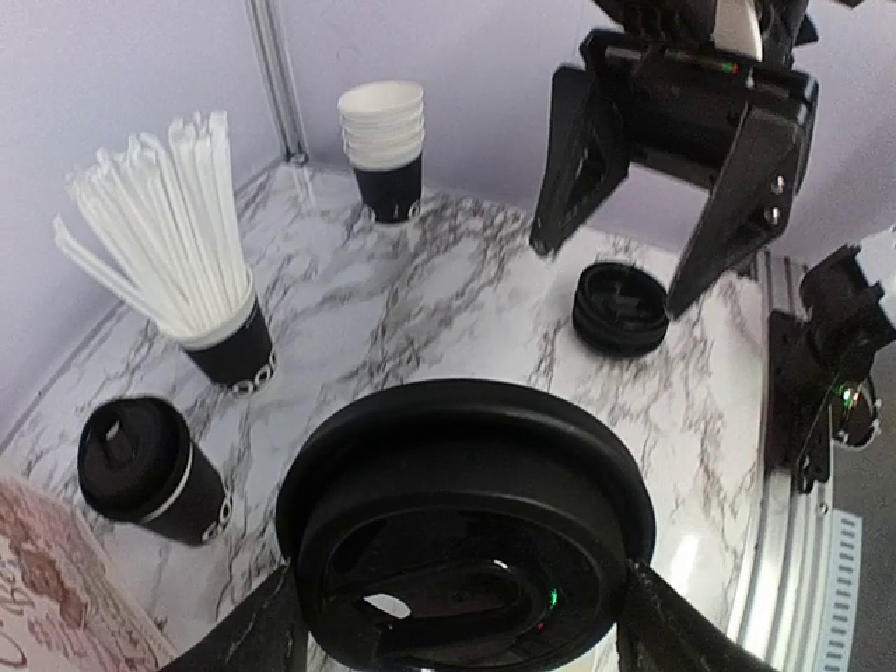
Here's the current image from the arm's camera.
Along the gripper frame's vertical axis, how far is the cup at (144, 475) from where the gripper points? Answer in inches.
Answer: The up/down offset of the cup at (144, 475) from the tool axis, in the tool frame, is 3.0 inches down.
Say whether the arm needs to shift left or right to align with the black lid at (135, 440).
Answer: Left, judging by the image.
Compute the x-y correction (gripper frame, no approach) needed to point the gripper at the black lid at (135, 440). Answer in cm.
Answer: You'd move 19.1 centimeters to the left and 6.0 centimeters down.
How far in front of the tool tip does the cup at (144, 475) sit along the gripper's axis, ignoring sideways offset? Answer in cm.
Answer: Still 11.1 centimeters.
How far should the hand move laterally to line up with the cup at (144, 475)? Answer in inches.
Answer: That's 7.2 inches to the left.
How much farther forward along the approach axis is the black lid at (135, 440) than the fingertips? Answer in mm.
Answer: Around 124 millimeters forward.
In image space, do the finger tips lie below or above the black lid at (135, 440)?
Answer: In the image, the finger tips are below the black lid at (135, 440).
